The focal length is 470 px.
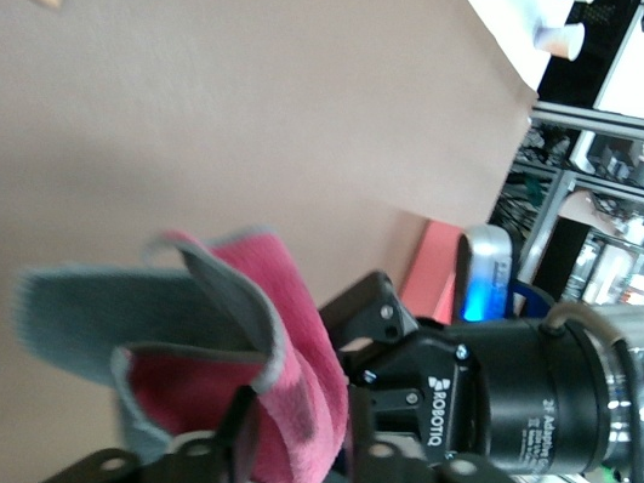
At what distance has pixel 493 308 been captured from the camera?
0.26 metres

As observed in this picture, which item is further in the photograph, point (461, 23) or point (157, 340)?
point (461, 23)

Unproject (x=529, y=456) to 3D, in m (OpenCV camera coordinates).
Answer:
(0.088, 0.091, 0.193)

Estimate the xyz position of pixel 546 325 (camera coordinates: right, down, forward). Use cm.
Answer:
(10.2, 3.8, 21.0)

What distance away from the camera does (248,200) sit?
0.65 m

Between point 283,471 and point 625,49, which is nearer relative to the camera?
point 283,471

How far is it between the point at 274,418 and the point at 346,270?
736 millimetres

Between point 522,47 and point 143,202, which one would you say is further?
point 522,47

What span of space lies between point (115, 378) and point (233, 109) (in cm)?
47.3

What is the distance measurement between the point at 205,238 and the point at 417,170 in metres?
0.49

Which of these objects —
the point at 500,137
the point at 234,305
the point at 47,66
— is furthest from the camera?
the point at 500,137

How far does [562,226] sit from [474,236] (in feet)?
5.74

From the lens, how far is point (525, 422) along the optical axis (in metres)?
0.19

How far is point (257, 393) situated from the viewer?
13.8 centimetres

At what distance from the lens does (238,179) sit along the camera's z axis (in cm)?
62.9

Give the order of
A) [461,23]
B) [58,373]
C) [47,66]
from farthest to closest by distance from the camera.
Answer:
1. [461,23]
2. [58,373]
3. [47,66]

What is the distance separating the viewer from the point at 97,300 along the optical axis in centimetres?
16.3

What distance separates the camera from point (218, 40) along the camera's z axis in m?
0.54

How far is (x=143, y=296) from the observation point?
0.537ft

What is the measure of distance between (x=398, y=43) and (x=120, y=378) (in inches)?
28.87

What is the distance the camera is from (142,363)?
0.533 feet

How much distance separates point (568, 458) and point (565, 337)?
0.05 metres

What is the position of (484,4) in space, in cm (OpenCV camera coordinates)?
(31.3, -45.7, 90.6)
